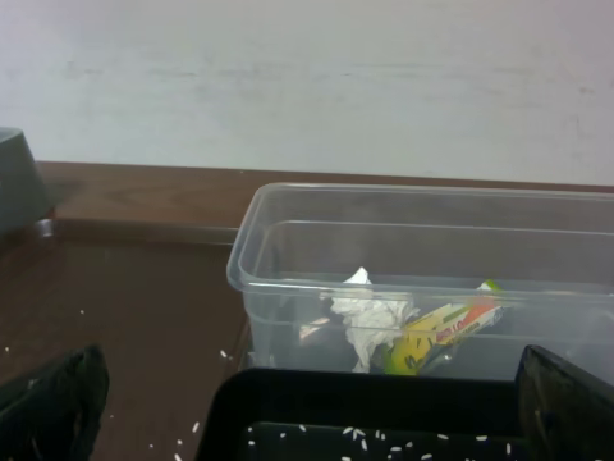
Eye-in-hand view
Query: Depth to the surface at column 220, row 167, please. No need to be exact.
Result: 63 centimeters
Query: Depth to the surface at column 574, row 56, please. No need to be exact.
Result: 51 centimeters
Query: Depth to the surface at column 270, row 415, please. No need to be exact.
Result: 27 centimeters
